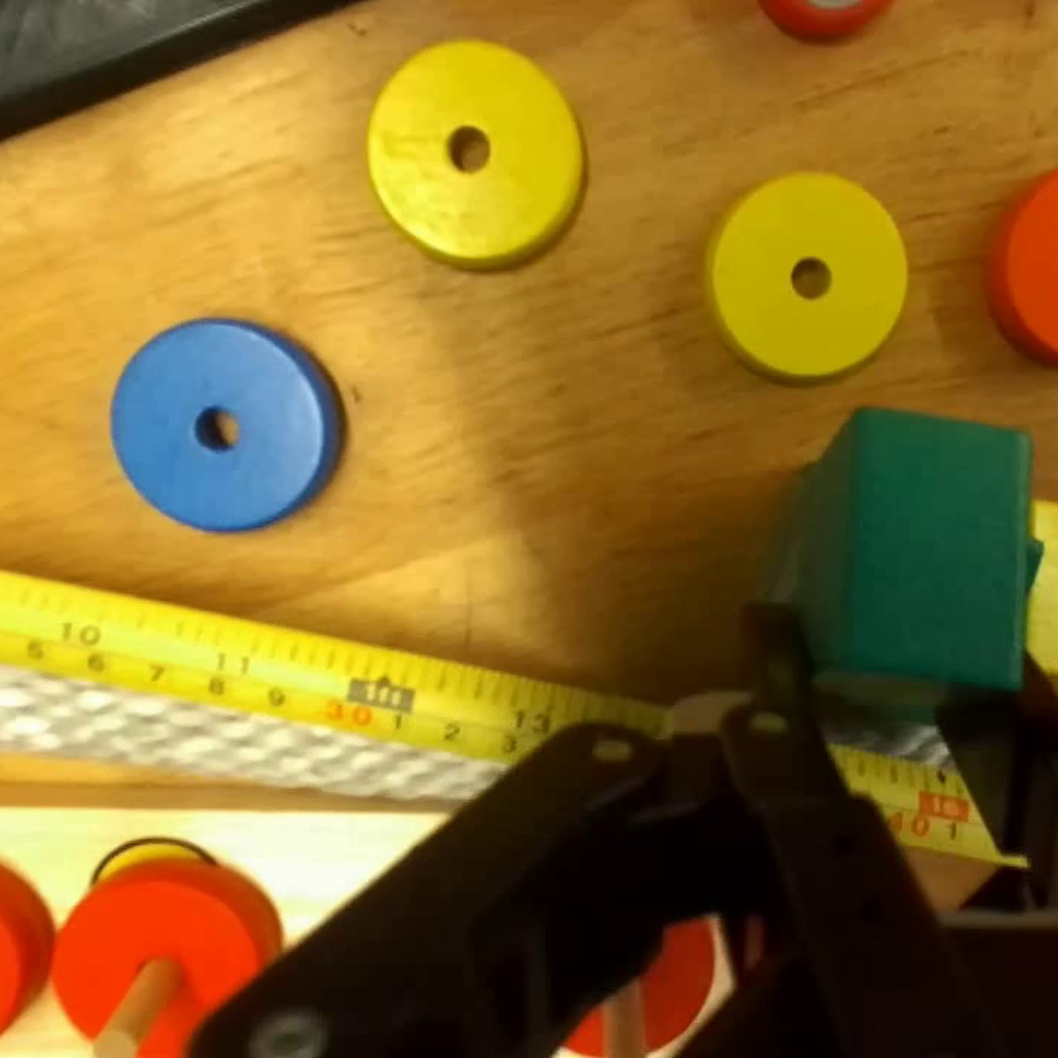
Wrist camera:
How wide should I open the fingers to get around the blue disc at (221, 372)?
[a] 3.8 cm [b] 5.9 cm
a
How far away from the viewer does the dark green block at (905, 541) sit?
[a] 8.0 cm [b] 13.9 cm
b
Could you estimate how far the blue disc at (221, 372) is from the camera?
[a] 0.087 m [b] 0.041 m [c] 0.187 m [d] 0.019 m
c
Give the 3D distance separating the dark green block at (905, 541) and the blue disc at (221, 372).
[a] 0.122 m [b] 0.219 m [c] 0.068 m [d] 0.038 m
a
